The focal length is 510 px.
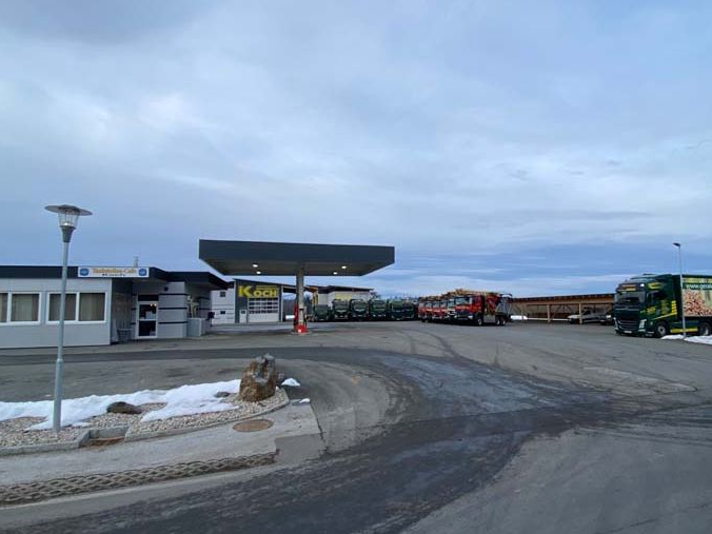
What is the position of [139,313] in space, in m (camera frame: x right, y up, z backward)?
(-12.34, -2.70, -31.02)

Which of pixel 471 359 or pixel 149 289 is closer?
pixel 471 359

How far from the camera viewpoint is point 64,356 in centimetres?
2062

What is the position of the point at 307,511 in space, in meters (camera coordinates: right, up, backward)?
(-0.48, -2.49, -5.30)

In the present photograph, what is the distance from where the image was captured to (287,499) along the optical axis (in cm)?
571

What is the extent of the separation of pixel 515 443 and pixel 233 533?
4.41 meters

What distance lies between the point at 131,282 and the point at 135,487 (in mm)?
25608

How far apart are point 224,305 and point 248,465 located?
177 feet

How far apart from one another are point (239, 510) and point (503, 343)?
19.1 metres

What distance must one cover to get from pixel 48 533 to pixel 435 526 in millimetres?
3629

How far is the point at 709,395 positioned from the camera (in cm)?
1108

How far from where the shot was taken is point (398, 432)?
860 centimetres

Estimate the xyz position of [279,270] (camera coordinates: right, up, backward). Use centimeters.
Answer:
(-565, -27, -3971)

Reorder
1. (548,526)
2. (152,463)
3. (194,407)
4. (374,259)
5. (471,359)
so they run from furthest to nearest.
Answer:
(374,259), (471,359), (194,407), (152,463), (548,526)

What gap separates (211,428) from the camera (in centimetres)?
944

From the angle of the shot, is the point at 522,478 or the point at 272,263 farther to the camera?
the point at 272,263

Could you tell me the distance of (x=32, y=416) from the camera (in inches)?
415

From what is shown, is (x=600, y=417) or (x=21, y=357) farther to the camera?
(x=21, y=357)

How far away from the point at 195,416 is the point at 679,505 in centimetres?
823

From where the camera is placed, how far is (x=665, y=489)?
5.28 meters

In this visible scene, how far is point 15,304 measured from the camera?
25.8m

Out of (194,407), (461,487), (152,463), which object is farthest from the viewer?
(194,407)

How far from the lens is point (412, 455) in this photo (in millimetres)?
7211
